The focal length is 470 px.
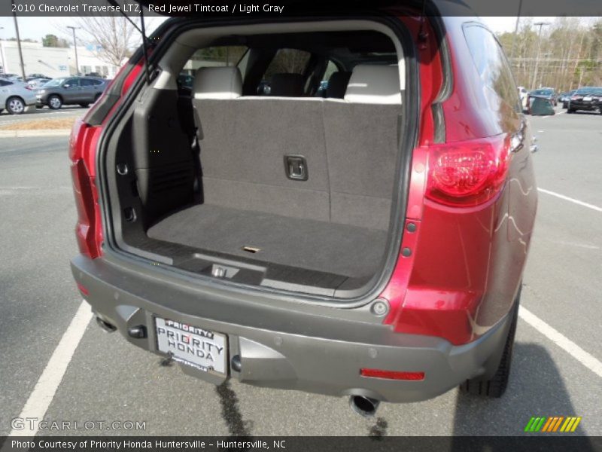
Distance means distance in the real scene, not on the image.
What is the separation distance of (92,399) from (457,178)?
1957 mm

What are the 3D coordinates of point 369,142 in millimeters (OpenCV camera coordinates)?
(352, -429, 2410)

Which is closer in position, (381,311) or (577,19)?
(381,311)

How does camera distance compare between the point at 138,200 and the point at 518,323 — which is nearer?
the point at 138,200

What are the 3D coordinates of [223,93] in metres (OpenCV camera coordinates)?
(-0.44, -0.76, 2.68)

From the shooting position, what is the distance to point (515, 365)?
2.56 metres

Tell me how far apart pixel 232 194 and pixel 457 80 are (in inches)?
65.0

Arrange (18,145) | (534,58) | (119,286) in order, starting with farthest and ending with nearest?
(534,58)
(18,145)
(119,286)

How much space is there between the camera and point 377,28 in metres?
1.89

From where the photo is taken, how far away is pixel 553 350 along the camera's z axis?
2.71 meters

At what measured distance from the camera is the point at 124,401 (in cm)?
225

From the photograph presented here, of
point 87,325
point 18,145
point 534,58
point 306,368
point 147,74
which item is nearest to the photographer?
point 306,368

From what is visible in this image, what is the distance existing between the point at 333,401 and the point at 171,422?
0.76m

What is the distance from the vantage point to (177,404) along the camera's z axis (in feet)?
7.36

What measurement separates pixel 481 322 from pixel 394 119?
3.51ft

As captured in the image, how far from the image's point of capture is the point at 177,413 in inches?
86.0

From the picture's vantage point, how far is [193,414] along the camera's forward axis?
2.17 metres

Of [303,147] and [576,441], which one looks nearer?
[576,441]

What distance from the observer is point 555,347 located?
274 cm

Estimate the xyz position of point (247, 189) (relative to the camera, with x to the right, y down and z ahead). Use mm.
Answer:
(-333, -226, 2887)

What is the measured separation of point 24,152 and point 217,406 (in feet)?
30.8

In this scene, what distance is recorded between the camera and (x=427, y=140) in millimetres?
1567

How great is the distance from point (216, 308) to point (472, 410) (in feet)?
4.38
